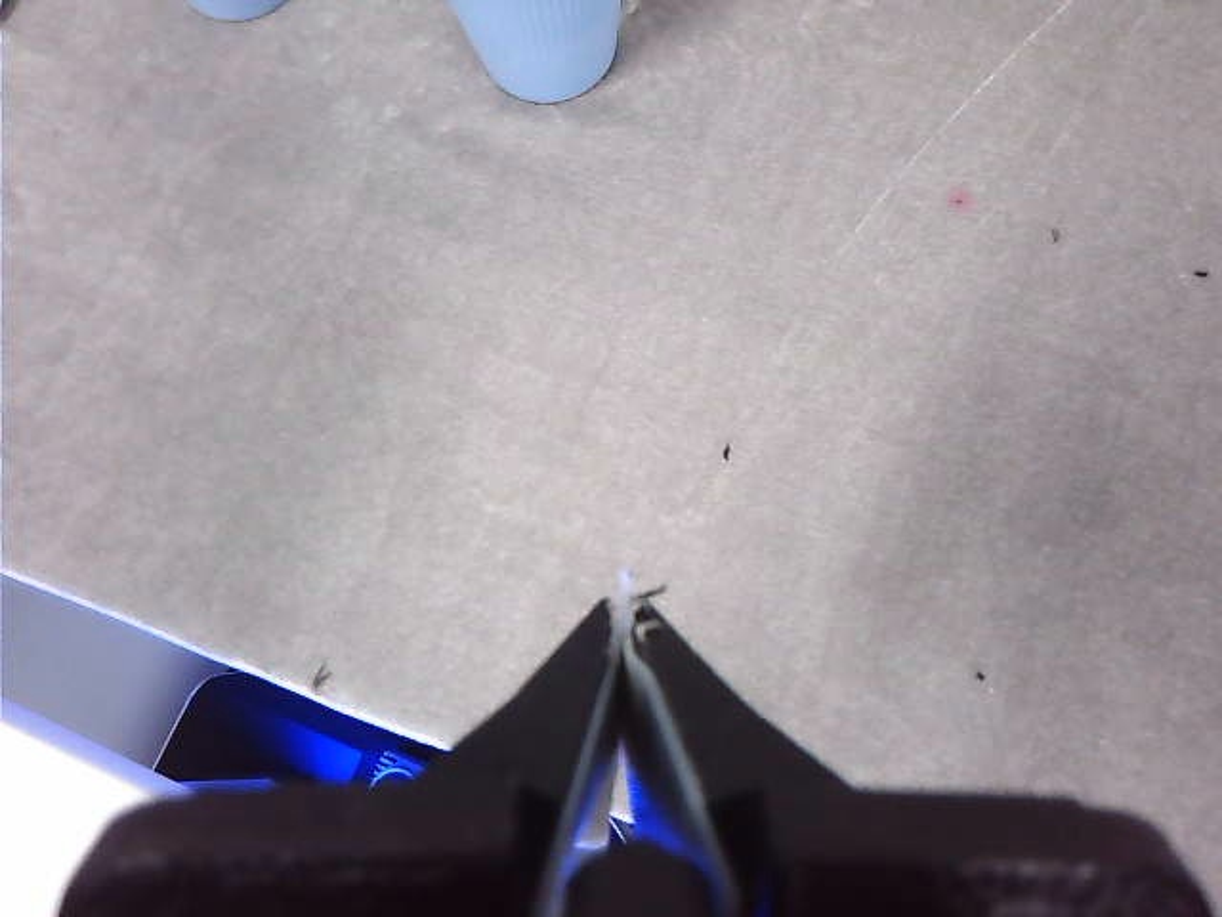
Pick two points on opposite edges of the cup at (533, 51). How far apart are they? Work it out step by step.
True size ≈ 5.3 cm
Edge pixels: (476, 51), (615, 51)
Size in pixels = 615 - 476 = 139 px
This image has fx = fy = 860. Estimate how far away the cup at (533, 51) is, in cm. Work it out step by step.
Depth = focal length * true size / size in pixels = 860 * 5.3 / 139 = 32.8 cm
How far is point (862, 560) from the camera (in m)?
0.302
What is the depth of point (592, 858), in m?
0.069
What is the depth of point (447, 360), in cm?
32.7
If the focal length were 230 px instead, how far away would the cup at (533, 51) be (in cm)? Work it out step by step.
Depth = focal length * true size / size in pixels = 230 * 5.3 / 139 = 8.8 cm
